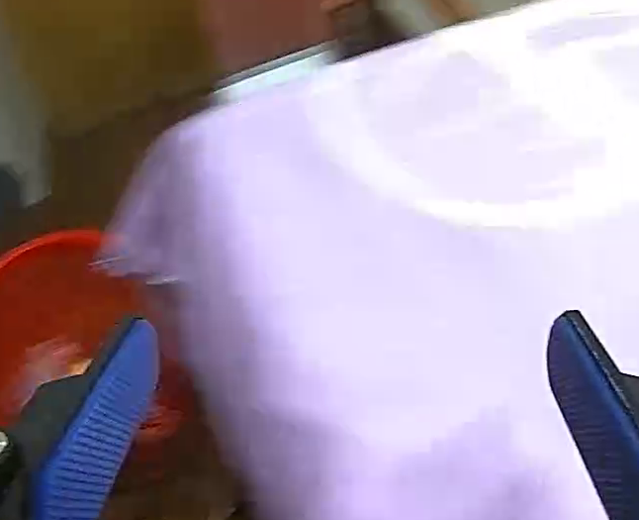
depth from camera for the surface at 67,406
[inches] Reply in plain English.
Answer: The camera sees the surface at 67,406 at a depth of 3.5 in.
Quick one: depth of the surface at 450,304 (inches)? Reply in plain English.
Answer: Along the camera's viewing axis, the surface at 450,304 is 8.2 in out.
Is the surface at 311,0 nearer the camera than the surface at 404,224 is?
Answer: No.
How much distance separates the camera from the surface at 590,283 (inches)? Reply in plain English.
Answer: The distance from the camera to the surface at 590,283 is 8.2 in.
The surface at 59,499 and the surface at 344,200: which one is nearer to the camera? Reply in plain English.
Answer: Of the surface at 59,499 and the surface at 344,200, the one in front from the camera's view is the surface at 59,499.
